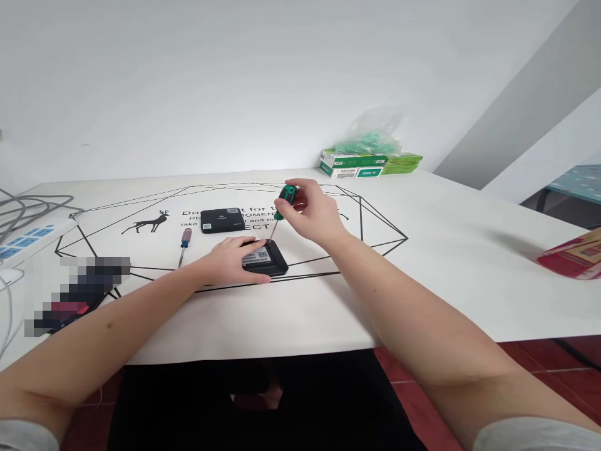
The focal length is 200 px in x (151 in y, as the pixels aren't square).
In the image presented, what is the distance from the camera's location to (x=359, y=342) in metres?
0.313

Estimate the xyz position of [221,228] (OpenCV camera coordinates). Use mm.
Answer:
(-186, 10, 443)

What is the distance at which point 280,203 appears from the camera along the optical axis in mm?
317

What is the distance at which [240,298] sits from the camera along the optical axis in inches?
12.28

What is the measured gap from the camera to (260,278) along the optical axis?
332mm

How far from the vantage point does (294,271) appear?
1.315ft

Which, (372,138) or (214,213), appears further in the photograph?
(372,138)

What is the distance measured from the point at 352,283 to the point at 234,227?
0.931ft

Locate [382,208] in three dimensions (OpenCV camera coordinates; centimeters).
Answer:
(21.4, -6.5, 66.3)

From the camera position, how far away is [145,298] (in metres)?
0.224

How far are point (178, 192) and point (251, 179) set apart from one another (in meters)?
0.290

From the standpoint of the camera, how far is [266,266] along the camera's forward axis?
365mm

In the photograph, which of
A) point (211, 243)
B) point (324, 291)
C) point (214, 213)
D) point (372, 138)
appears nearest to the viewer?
point (324, 291)

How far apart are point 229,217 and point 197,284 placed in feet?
0.815

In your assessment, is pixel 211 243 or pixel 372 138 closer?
pixel 211 243

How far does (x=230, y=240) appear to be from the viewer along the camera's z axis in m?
0.375

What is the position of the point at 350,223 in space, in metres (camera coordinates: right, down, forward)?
(0.115, -0.005, 0.564)

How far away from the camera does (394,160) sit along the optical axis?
0.863 metres

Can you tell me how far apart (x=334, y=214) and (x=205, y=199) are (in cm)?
44.4

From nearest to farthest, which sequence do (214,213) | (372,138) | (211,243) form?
(211,243) → (214,213) → (372,138)

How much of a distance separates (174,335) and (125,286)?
156 millimetres

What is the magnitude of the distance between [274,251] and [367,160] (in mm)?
625
